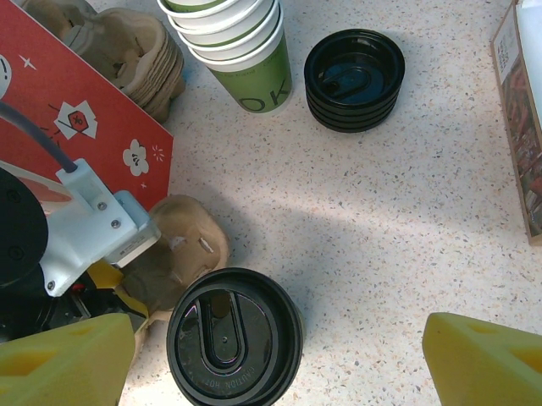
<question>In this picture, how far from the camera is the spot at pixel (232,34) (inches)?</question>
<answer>~9.8 inches</answer>
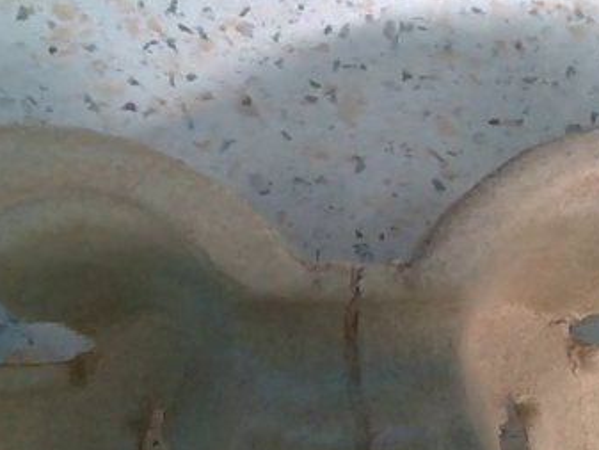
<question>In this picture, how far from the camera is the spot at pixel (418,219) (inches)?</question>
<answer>~5.6 inches</answer>
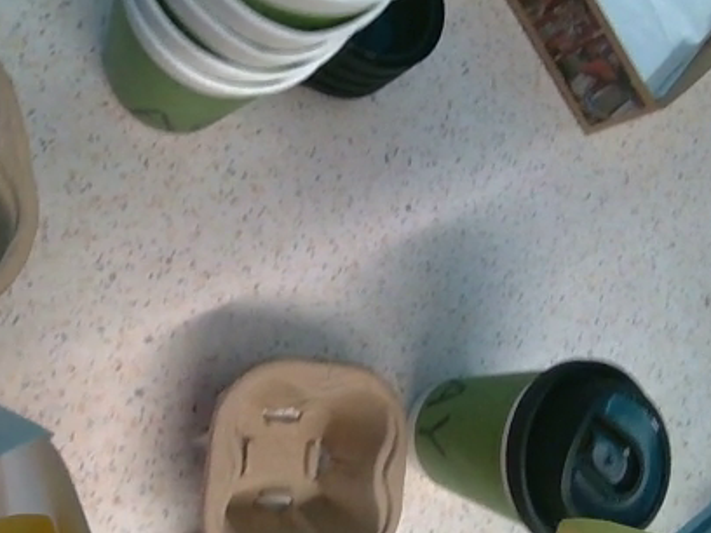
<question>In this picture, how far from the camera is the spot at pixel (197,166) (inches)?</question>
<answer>~13.7 inches</answer>
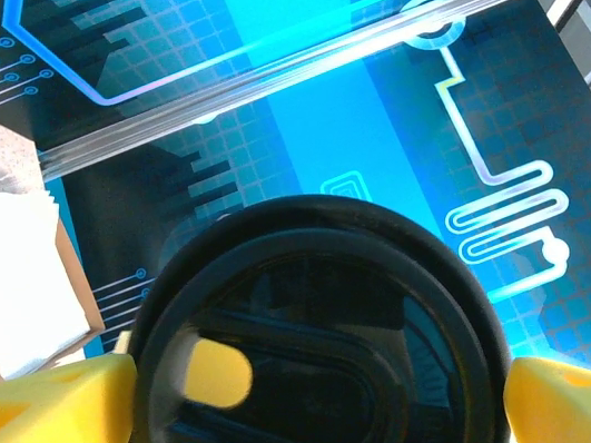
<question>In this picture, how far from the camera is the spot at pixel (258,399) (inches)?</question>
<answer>~3.6 inches</answer>
